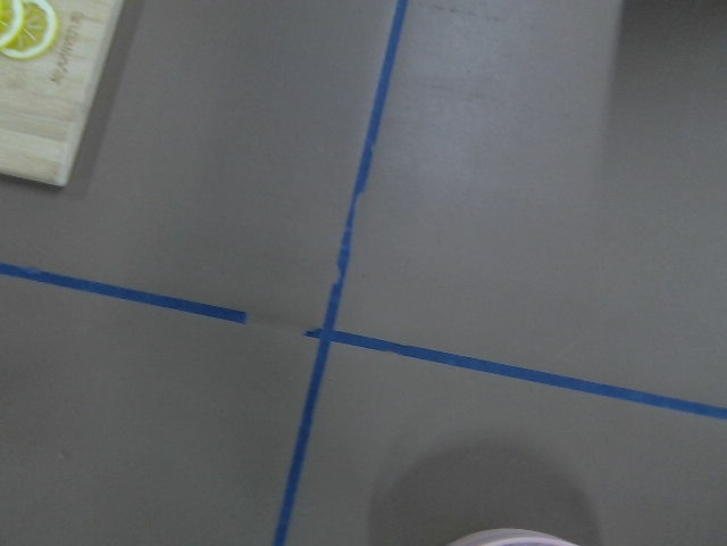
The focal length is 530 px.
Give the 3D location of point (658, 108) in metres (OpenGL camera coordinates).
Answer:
(0.280, 0.155, -0.499)

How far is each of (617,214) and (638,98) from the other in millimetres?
116

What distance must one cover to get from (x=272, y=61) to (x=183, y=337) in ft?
0.866

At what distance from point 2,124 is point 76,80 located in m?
0.073

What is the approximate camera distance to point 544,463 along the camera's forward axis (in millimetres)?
460

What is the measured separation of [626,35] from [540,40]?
0.086 meters

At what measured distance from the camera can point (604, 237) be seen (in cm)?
48.4

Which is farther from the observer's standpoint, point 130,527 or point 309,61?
point 309,61

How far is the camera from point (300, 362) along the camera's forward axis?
46.0 cm

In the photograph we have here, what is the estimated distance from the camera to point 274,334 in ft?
1.515

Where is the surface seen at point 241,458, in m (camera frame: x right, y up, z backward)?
(-0.106, -0.160, -0.449)

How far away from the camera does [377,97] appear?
490 mm

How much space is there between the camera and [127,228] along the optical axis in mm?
465

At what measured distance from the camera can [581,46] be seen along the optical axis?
19.81 inches

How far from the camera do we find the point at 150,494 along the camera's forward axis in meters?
0.442

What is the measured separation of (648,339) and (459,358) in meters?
0.174

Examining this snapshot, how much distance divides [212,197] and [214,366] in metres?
0.150

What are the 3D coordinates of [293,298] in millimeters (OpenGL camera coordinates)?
(-63, -24, -466)

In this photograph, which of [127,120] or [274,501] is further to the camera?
[127,120]

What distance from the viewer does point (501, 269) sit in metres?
0.477

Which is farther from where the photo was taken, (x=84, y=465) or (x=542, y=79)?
(x=542, y=79)
